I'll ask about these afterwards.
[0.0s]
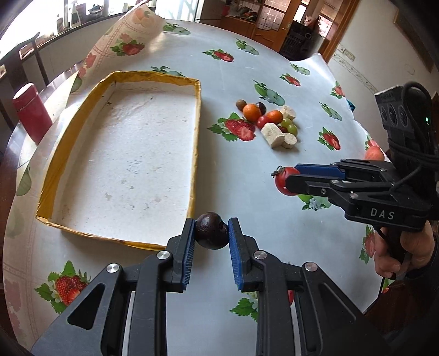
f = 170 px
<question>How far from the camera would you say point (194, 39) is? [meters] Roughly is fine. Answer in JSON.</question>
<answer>{"value_m": 0.38}</answer>
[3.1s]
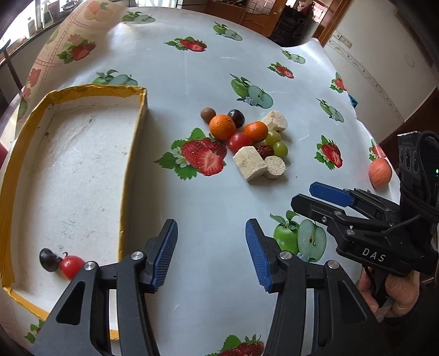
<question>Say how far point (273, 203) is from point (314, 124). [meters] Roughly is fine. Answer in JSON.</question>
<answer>{"value_m": 0.23}</answer>
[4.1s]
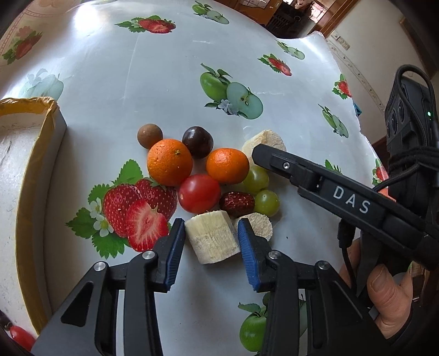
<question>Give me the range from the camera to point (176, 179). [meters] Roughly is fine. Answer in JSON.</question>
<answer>{"value_m": 0.12}</answer>
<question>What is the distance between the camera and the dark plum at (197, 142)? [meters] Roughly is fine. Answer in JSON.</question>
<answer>{"value_m": 0.14}</answer>
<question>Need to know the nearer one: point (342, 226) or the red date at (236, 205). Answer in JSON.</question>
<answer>{"value": "point (342, 226)"}</answer>
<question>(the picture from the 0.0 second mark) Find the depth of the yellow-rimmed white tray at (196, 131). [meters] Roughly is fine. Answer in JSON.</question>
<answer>{"value_m": 0.21}</answer>
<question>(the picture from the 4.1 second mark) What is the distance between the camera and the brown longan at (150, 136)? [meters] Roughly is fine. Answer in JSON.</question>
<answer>{"value_m": 0.13}</answer>
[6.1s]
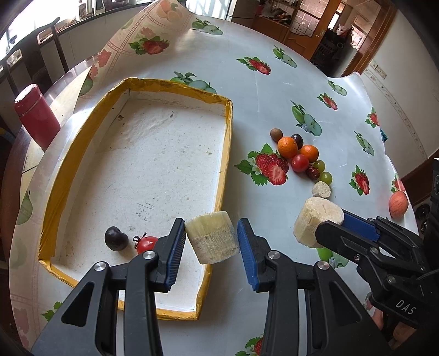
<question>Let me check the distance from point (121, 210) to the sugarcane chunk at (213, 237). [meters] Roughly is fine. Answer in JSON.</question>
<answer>{"value_m": 0.13}</answer>
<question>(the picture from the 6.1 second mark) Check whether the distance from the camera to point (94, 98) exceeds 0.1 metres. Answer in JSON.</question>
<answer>{"value": true}</answer>
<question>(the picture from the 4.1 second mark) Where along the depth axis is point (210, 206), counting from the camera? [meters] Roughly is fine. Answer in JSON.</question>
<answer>{"value_m": 0.12}</answer>
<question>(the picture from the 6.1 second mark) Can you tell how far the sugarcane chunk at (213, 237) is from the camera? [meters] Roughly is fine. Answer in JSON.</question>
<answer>{"value_m": 0.10}</answer>
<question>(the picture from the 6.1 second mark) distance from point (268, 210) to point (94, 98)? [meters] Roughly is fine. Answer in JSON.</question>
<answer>{"value_m": 0.37}</answer>
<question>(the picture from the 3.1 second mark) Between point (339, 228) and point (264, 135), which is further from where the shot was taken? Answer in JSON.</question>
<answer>{"value": "point (264, 135)"}</answer>
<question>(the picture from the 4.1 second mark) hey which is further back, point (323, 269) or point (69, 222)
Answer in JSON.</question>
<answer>{"value": "point (69, 222)"}</answer>
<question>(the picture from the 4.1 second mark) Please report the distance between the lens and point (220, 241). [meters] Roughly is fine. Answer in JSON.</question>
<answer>{"value_m": 0.10}</answer>
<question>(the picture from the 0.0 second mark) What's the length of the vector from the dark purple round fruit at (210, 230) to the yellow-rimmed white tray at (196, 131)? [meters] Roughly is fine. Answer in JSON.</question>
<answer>{"value_m": 0.14}</answer>
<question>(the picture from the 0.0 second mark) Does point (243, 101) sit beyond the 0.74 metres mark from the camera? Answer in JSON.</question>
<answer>{"value": false}</answer>
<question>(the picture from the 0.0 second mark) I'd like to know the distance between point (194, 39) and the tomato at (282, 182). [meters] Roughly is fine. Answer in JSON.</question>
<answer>{"value_m": 0.50}</answer>
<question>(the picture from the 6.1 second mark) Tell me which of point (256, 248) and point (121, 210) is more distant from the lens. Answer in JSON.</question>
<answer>{"value": "point (121, 210)"}</answer>
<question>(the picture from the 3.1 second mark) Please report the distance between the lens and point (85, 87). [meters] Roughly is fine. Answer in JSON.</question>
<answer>{"value_m": 0.17}</answer>
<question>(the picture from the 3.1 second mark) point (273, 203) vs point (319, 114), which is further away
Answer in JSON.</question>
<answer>{"value": "point (319, 114)"}</answer>
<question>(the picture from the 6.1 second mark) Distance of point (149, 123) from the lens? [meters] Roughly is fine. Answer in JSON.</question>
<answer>{"value_m": 0.24}</answer>
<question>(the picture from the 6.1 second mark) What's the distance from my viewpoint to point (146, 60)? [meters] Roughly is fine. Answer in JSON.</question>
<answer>{"value_m": 0.28}</answer>
